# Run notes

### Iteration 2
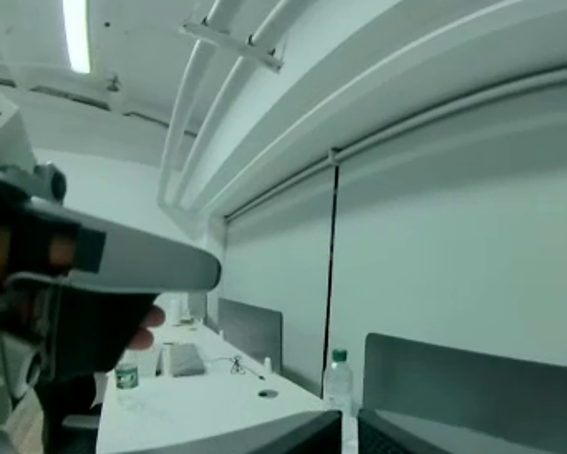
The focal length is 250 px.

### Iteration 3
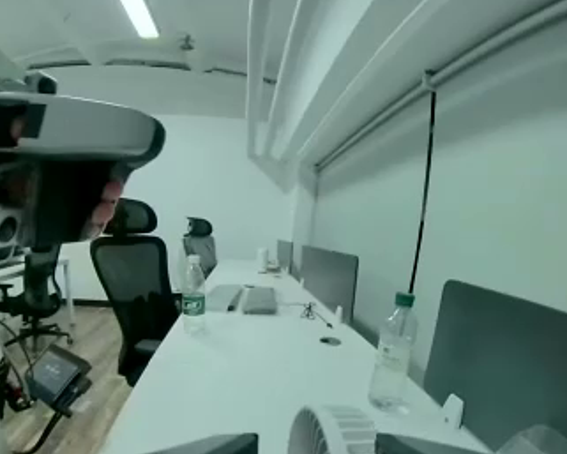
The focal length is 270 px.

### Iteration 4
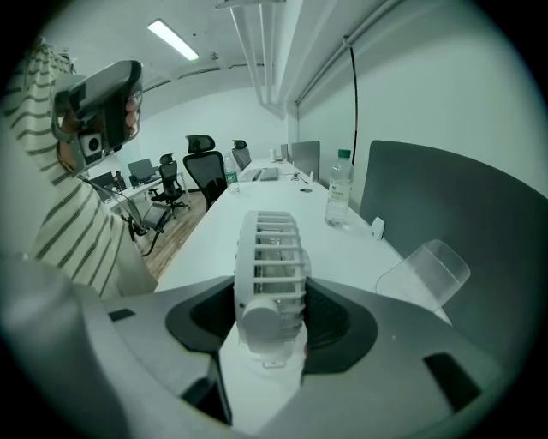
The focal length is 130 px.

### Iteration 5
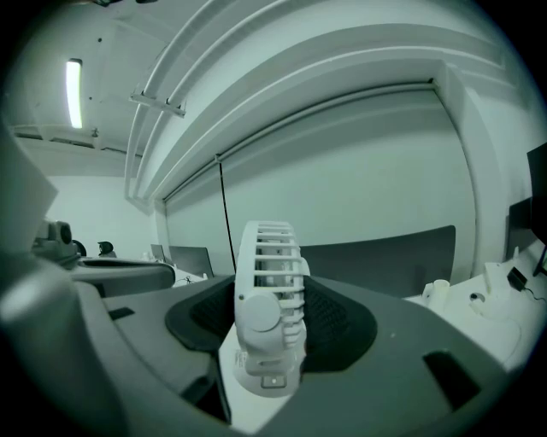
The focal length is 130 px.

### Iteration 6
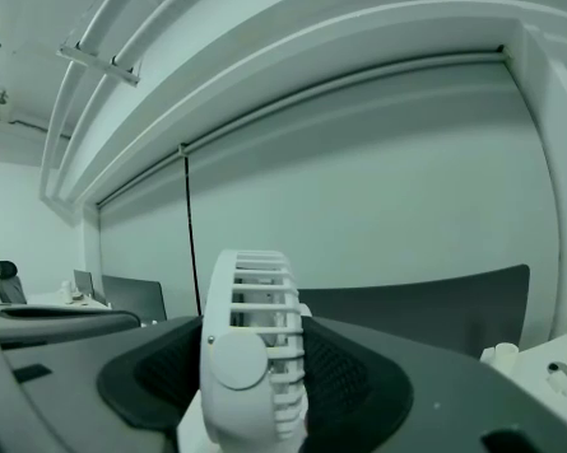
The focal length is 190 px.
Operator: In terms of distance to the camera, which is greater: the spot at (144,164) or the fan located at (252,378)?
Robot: the spot at (144,164)
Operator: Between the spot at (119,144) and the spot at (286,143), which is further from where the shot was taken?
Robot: the spot at (119,144)
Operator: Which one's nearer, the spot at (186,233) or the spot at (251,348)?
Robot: the spot at (251,348)
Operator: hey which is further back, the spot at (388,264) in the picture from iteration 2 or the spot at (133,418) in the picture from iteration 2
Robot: the spot at (388,264) in the picture from iteration 2
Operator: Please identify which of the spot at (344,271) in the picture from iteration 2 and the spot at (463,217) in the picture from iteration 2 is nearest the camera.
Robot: the spot at (463,217) in the picture from iteration 2
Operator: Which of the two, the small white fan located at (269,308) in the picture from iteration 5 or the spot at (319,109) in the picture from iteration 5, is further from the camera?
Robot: the spot at (319,109) in the picture from iteration 5
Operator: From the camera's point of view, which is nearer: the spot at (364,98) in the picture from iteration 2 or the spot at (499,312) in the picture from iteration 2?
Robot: the spot at (499,312) in the picture from iteration 2
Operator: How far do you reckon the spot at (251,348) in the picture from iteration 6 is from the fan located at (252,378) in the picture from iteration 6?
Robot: 1.2 centimeters
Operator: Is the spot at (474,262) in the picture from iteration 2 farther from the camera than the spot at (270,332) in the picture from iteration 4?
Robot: yes
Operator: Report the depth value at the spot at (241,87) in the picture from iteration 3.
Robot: 351.4 centimeters
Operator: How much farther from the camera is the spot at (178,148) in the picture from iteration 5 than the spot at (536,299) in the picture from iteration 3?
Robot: 63.5 centimeters
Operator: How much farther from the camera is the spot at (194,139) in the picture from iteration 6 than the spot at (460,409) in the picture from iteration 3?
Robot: 71.1 centimeters
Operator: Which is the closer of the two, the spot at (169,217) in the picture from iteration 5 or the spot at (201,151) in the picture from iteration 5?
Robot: the spot at (201,151) in the picture from iteration 5
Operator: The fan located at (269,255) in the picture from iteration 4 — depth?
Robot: 9.3 centimeters
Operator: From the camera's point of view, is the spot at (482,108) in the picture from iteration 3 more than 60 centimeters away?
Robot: yes
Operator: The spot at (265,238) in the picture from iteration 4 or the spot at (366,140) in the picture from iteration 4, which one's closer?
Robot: the spot at (265,238) in the picture from iteration 4
